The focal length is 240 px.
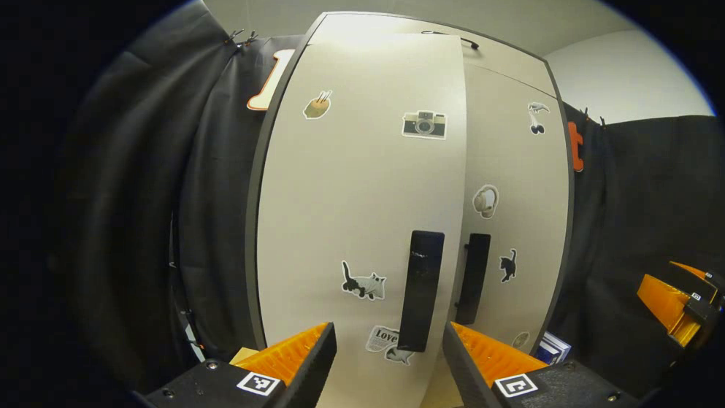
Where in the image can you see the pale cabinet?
(508, 67)

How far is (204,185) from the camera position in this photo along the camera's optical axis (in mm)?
599

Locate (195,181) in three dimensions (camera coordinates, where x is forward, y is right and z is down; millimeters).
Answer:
(576, -512, -91)

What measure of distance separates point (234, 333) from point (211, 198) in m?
0.520

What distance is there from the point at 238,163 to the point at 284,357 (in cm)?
67.8

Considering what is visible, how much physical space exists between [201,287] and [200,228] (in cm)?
21.3

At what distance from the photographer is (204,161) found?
1.960 ft

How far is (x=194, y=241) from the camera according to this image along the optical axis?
0.572 meters

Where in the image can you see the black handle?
[421,290]

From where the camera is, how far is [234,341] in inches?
23.96

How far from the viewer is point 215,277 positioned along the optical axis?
23.84 inches

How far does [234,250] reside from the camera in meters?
0.626

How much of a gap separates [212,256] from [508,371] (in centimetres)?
76.9

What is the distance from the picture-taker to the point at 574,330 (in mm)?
412

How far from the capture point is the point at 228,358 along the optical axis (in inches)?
22.90

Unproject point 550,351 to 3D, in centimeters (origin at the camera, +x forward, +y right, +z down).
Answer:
(27.3, 38.9, 34.9)
